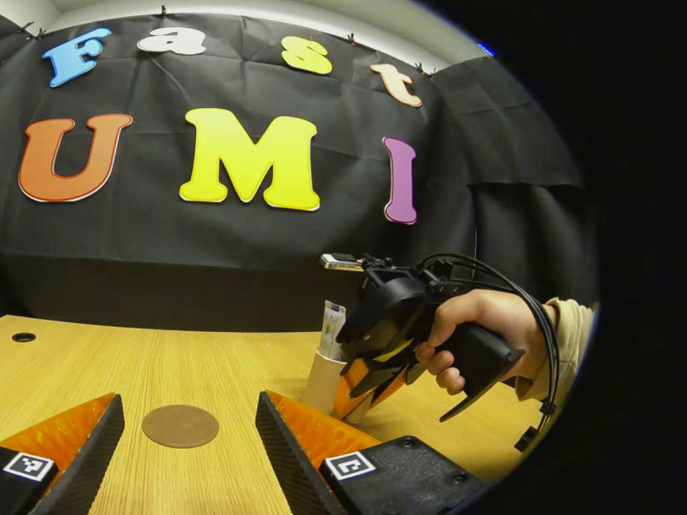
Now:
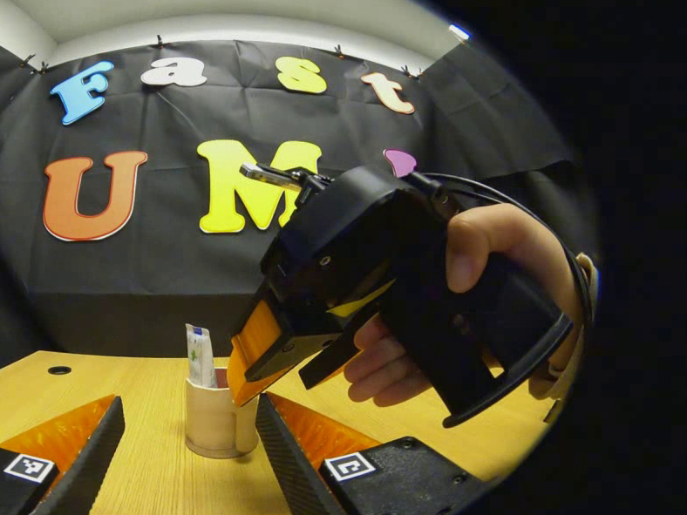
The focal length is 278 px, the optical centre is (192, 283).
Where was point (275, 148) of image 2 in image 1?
[269, 122]
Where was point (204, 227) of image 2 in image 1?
[184, 194]
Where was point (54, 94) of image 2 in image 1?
[46, 58]
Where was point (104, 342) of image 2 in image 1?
[71, 309]
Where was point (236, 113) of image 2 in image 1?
[232, 84]
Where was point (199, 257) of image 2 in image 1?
[175, 225]
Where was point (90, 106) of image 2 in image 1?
[80, 69]
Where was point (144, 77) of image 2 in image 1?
[140, 44]
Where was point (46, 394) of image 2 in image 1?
[9, 362]
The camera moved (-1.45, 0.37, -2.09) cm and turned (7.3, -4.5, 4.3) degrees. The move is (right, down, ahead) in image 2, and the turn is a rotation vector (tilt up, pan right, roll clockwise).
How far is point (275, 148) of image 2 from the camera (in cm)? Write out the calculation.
Same point in image 1: (269, 122)
Lens distortion: too large to triangulate
Depth ≈ 65.6 cm
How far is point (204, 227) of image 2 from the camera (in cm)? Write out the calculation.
Same point in image 1: (184, 194)
Lens distortion: too large to triangulate
Depth ≈ 64.7 cm
